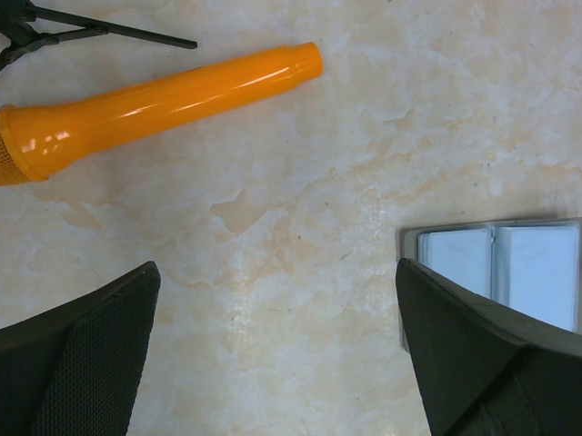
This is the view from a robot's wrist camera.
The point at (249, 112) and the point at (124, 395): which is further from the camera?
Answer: the point at (249, 112)
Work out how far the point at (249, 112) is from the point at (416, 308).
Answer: about 210 mm
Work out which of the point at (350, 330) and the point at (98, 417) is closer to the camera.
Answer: the point at (98, 417)
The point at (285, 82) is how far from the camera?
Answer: about 270 mm
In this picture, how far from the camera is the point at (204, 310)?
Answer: about 300 mm
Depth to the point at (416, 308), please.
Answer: about 126 mm
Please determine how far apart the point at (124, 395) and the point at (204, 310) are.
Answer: about 191 mm
